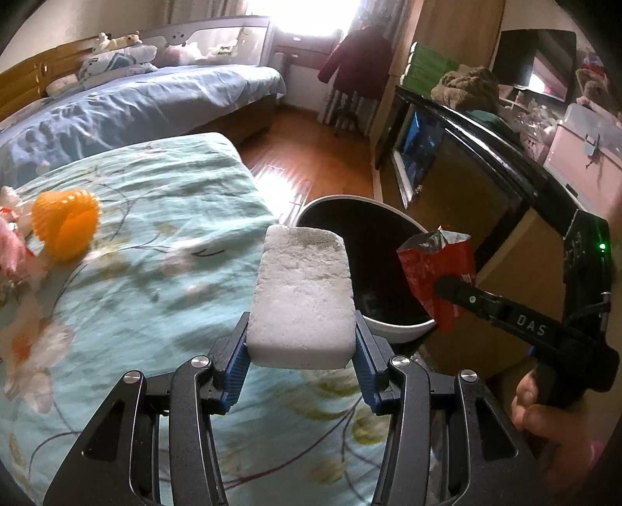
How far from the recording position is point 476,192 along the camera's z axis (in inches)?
13.22

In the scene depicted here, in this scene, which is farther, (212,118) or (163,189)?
(212,118)

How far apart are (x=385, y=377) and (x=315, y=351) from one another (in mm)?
30

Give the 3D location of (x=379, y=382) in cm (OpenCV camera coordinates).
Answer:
(2.7, 4.3, 7.0)

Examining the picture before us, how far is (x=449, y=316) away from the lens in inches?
6.72

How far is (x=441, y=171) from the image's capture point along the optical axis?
18.75 inches

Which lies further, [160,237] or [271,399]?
[160,237]

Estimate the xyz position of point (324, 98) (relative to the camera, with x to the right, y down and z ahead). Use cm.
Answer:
(25.0, -158.5, 204.0)

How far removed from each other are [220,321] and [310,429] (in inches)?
3.45

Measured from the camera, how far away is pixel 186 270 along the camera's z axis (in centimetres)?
16.5

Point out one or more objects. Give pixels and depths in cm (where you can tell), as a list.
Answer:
- blue bed (135, 97): 45.0 cm
- dark cabinet (466, 175): 37.0 cm
- orange foam net (63, 224)
- round trash bin (388, 331): 18.4 cm
- teal floral bedspread (155, 273): 15.7 cm
- white foam block (303, 296): 10.7 cm

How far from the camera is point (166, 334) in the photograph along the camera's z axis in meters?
0.130

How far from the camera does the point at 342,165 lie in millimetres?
1520

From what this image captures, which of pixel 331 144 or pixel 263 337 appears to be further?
pixel 331 144

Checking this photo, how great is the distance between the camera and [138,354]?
4.56 inches

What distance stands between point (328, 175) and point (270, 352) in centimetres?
139.3

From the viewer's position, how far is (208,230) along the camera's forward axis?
0.195m

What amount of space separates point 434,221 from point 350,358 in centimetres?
49.5
